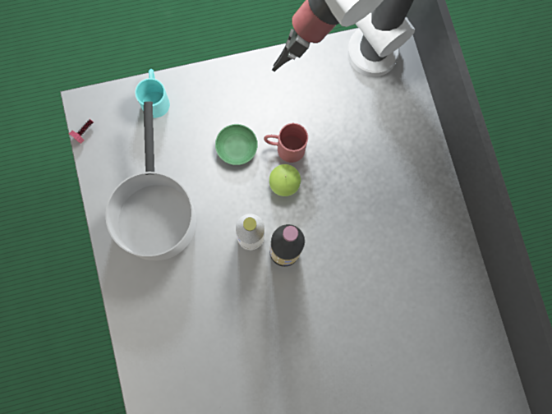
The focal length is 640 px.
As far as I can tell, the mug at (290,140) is one hundred sixty-six centimetres from the camera.
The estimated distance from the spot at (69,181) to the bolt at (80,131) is one hundred centimetres.
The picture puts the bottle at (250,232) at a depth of one hundred forty-three centimetres.
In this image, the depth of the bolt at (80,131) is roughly one hundred sixty-three centimetres.
